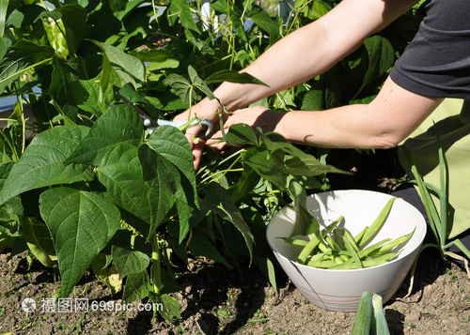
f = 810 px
How far away from the viewer does point <335, 33> sit?
(A) 2.5 feet (B) 4.5 feet (C) 1.4 feet (D) 0.8 feet
B
How far away from the viewer does the pile of green beans at <348, 245> sit?
(A) 4.1 feet (B) 2.3 feet (C) 7.3 feet (D) 13.0 feet
A
How far away from the viewer does the green leaf at <186, 168> sit?
(A) 3.4 feet (B) 2.0 feet (C) 1.1 feet
A
How far away from the viewer does the green bean pod at <377, 223> sit?
(A) 2.3 feet (B) 1.2 feet (C) 4.5 feet
C
How far away from the viewer does point <134, 259> sit?
(A) 2.2 feet (B) 3.7 feet
B
How far away from the viewer does point <300, 35> sit?
(A) 4.5 feet (B) 6.3 feet
A
Give the depth of point <383, 120> relative to the camera.
(A) 4.1 feet (B) 6.4 feet (C) 2.6 feet
A
How far is it from the green leaf at <186, 168> over to the pile of green beans at <348, 245>?
(A) 1.1 feet (B) 0.2 feet (C) 0.6 feet (D) 0.3 feet
A
